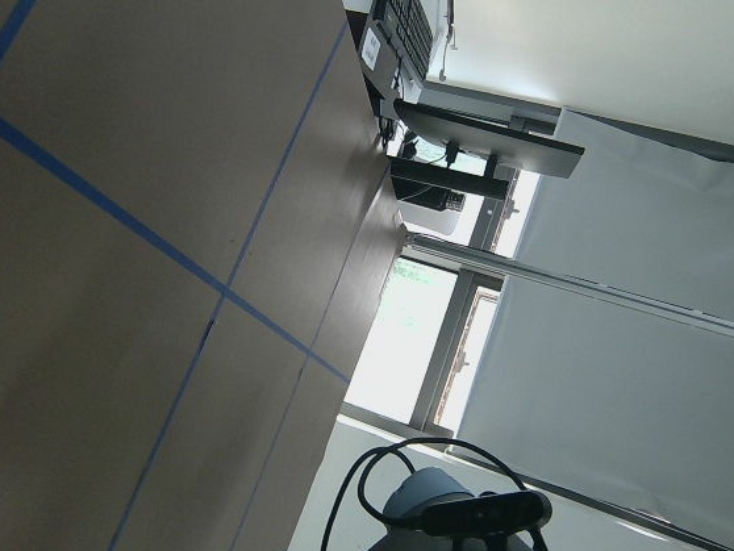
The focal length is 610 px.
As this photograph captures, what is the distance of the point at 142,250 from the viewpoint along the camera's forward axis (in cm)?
53.7

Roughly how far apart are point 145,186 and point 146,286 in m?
0.098

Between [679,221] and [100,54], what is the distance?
2.872 m

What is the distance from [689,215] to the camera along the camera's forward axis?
9.175ft

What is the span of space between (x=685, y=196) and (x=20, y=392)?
2970mm

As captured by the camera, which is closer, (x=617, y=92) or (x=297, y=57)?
(x=297, y=57)

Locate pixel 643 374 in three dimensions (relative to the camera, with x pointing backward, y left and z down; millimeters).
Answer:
(-2565, -1156, 412)

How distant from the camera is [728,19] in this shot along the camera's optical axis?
2096mm

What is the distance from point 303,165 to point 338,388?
0.662 metres

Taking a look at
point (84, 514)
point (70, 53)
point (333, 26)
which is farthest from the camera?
point (333, 26)

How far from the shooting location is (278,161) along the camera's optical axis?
739 millimetres

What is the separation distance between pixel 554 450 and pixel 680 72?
1.620 m

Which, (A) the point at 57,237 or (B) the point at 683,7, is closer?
(A) the point at 57,237

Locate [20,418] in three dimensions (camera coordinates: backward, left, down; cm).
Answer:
(-45.8, 26.0, 10.8)

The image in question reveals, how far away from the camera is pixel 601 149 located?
293.6 centimetres

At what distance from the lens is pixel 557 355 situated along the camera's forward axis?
2.637 meters

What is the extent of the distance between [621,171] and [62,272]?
2.873 meters

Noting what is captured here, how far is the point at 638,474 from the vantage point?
8.106 feet

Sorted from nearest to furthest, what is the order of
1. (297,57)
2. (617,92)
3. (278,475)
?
(297,57) → (278,475) → (617,92)

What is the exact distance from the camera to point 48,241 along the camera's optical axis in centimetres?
43.0

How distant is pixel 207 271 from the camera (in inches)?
25.86

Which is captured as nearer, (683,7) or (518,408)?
(683,7)

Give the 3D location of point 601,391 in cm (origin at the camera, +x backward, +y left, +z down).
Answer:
(-257.2, -98.3, 48.5)
